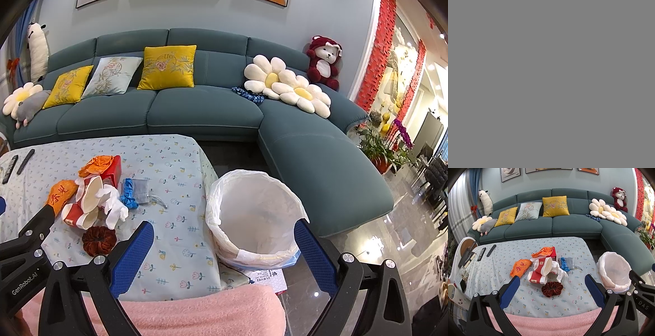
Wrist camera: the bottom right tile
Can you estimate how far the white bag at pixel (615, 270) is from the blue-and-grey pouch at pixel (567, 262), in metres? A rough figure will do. The distance is about 0.40 metres.
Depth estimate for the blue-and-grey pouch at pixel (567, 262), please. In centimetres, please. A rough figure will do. Roughly 41 centimetres from the viewpoint.
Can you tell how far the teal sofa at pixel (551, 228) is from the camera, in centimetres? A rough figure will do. That's 97 centimetres.
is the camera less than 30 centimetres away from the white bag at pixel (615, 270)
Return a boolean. False
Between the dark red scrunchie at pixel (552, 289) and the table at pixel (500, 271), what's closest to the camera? The dark red scrunchie is closest.
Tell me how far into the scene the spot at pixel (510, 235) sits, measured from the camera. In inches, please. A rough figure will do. About 40 inches.
